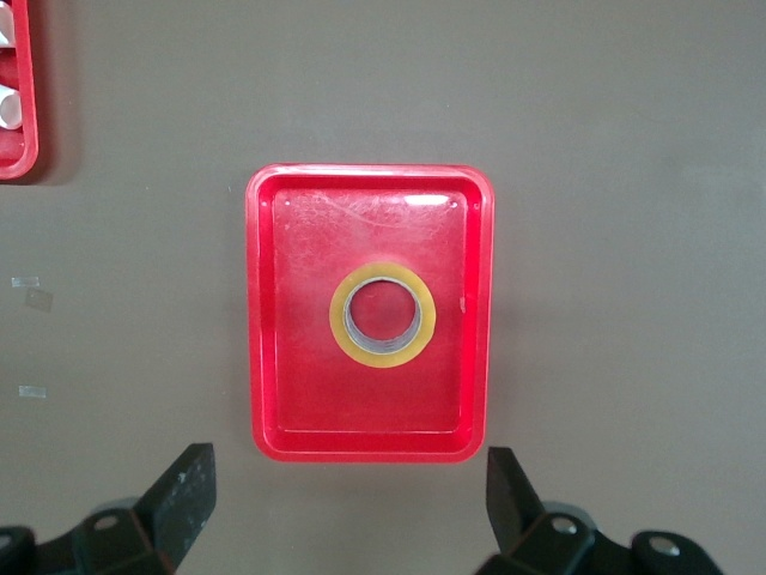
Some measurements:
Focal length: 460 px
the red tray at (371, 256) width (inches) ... 10.4
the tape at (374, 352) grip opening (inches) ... 4.4
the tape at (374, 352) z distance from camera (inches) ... 19.4
